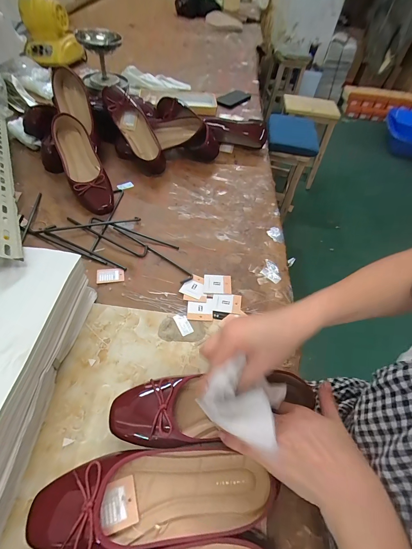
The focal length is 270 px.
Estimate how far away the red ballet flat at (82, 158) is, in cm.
63.7
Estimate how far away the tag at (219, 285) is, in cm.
50.8
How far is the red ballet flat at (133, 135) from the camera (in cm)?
73.1
